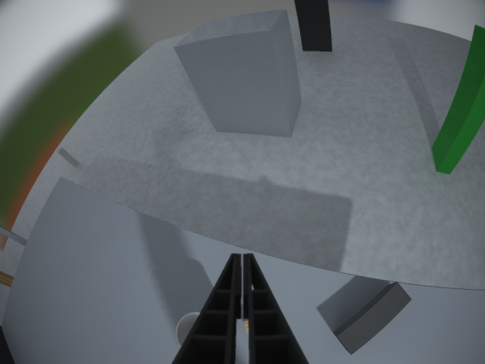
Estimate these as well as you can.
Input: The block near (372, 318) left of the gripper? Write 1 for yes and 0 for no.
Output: 0
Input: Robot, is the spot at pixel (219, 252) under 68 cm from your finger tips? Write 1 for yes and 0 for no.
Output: 1
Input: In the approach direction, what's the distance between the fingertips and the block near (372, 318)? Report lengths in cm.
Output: About 9.3 cm.
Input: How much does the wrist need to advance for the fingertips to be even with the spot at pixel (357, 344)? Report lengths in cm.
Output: Around 7.0 cm to go.
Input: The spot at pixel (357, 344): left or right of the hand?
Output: Right, judging by the image.
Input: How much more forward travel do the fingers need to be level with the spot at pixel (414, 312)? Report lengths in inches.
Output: Estimated 3.9 in.
